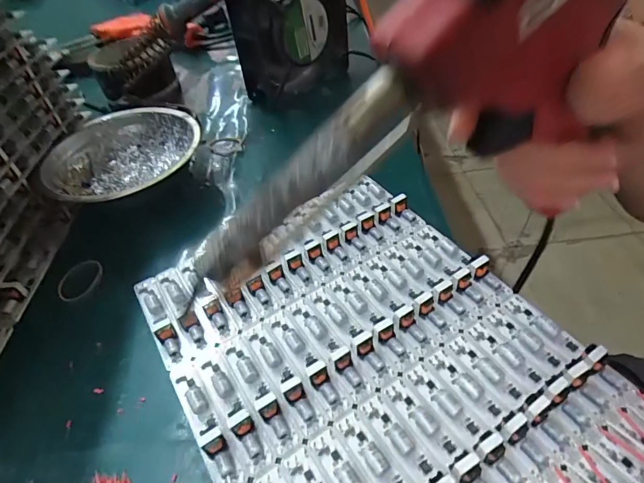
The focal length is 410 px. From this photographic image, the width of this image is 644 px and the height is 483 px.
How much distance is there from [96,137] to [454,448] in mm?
384

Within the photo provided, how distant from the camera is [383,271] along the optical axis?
0.271 metres

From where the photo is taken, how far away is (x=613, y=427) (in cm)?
19.4

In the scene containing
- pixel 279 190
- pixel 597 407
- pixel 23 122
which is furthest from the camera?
pixel 23 122

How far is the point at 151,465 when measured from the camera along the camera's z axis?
202mm

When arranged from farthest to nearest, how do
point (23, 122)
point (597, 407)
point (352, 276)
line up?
point (23, 122) → point (352, 276) → point (597, 407)

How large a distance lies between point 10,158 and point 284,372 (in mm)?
264

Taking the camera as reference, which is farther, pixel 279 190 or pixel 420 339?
pixel 420 339

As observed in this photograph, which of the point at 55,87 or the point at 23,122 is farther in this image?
the point at 55,87

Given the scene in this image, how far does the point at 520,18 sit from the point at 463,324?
167mm

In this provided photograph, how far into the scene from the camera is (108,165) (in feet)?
1.242

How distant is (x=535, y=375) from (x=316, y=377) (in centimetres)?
11.4

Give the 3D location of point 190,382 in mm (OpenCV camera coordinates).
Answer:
(-73, 78, 228)

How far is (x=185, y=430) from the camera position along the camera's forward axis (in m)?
0.213

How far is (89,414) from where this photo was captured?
22.3cm

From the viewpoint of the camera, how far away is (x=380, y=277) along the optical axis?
10.60 inches

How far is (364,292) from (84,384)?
17.1 cm

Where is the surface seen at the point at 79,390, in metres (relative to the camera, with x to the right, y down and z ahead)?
(-0.137, 0.084, 0.233)

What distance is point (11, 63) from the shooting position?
0.322m

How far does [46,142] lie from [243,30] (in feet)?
0.694

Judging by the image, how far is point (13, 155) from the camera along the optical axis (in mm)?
315

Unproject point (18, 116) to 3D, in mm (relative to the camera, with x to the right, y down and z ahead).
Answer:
(-242, -99, 328)

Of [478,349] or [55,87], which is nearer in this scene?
[478,349]
